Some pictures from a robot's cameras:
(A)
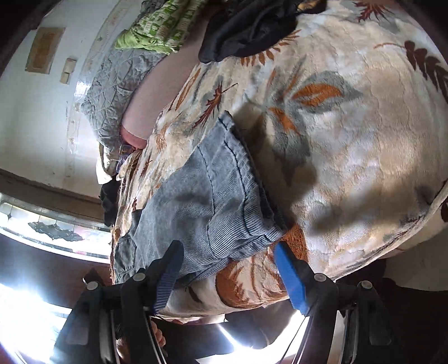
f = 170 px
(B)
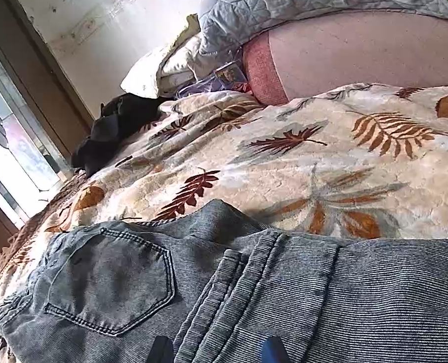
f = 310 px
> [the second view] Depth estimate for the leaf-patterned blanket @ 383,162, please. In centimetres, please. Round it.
31 centimetres.
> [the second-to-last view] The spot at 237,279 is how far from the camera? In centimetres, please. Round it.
17 centimetres.
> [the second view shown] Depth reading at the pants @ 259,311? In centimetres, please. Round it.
18 centimetres.
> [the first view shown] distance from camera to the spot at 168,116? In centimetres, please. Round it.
52 centimetres.
